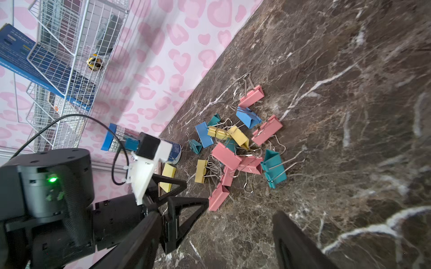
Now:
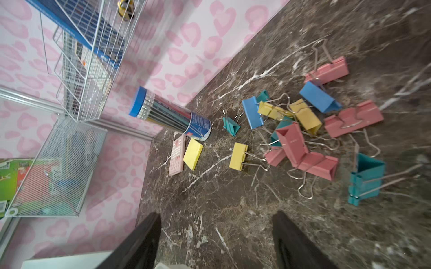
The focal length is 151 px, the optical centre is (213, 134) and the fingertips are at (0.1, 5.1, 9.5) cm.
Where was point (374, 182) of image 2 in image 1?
[278, 168]
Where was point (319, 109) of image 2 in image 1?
[247, 126]
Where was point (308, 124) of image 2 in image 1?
[240, 141]
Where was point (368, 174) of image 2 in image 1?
[271, 162]
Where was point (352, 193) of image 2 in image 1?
[268, 178]
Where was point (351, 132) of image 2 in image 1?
[269, 137]
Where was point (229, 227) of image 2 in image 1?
[200, 236]
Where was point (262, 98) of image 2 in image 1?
[213, 122]
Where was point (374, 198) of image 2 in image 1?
[285, 180]
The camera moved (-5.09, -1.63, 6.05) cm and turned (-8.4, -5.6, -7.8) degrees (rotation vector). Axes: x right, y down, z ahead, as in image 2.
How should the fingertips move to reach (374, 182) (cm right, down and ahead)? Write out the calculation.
In image 1: (278, 168)
Lens distortion: small
Without the rotation = (278, 168) rotated by (8.4, 5.6, 7.8) degrees = (290, 156)
Shift in x = 290 - 374 = -84 px
Pixels from centre = 290 - 213 = 77 px
Depth = (focal length · move right - pixels from centre · move ahead) / shift = (151 · (-5.09) - 77 · 6.05) / (-84) = (-768.59 - 465.85) / (-84) = -1234.44 / (-84) = 14.7 cm
Right of the camera ≈ 15.7 cm
Down from the camera ≈ 4.4 cm
Offset = (right, down, depth) - fingertips = (15.7, 4.4, 14.7) - (0.1, 5.1, 9.5) = (15.6, -0.7, 5.2) cm
Between the fingers? no
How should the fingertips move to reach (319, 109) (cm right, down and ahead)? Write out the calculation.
In image 1: (247, 126)
Lens distortion: small
Without the rotation = (247, 126) rotated by (8.4, 5.6, 7.8) degrees = (266, 109)
Shift in x = 266 - 319 = -53 px
Pixels from centre = 266 - 213 = 53 px
Depth = (focal length · move right - pixels from centre · move ahead) / shift = (151 · (-5.09) - 53 · 6.05) / (-53) = (-768.59 - 320.65) / (-53) = -1089.24 / (-53) = 20.6 cm
Right of the camera ≈ 14.5 cm
Down from the camera ≈ -3.2 cm
Offset = (right, down, depth) - fingertips = (14.5, -3.2, 20.6) - (0.1, 5.1, 9.5) = (14.4, -8.3, 11.1) cm
Between the fingers? no
